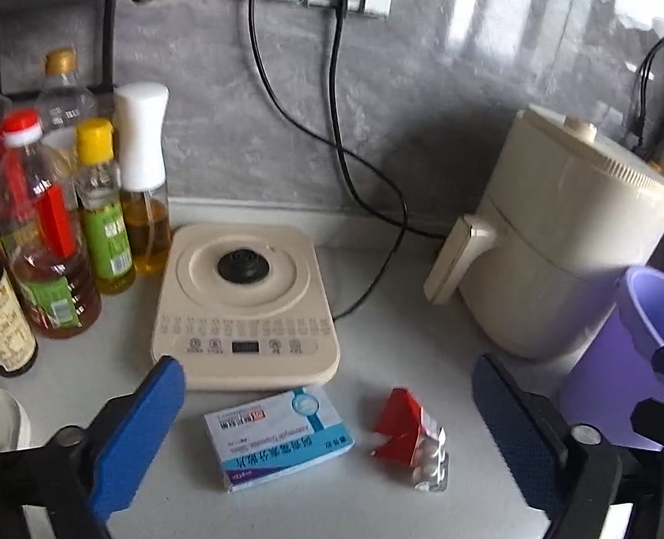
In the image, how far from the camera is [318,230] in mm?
495

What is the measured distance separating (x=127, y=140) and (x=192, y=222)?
15.7 cm

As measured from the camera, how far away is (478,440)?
12.46 inches

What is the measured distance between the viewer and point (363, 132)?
430 mm

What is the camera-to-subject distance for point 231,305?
1.182ft

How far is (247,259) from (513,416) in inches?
13.44

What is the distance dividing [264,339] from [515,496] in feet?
0.91

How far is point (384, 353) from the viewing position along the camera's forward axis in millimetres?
386

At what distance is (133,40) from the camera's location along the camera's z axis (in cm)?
30.2

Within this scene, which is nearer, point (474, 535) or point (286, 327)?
point (474, 535)

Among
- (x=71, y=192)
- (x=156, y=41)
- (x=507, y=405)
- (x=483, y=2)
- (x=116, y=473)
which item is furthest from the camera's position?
(x=483, y=2)

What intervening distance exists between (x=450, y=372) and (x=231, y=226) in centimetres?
30.8

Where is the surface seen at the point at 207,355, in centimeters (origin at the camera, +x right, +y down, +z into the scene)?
(-10.6, 7.5, 30.8)

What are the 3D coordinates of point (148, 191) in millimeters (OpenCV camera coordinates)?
(-189, -79, 352)

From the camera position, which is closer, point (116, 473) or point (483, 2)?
point (116, 473)

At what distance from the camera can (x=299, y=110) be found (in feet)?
1.31

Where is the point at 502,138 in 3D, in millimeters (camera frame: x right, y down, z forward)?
(237, -180, 465)

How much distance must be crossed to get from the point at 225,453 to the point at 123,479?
0.20m

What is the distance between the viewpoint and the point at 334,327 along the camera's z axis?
1.189 feet

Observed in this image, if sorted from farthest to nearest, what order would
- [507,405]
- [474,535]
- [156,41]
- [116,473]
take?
[156,41] > [474,535] > [507,405] > [116,473]

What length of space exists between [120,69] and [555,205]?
469 mm

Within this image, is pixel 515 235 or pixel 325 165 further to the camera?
pixel 325 165

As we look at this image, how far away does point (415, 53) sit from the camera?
14.70 inches
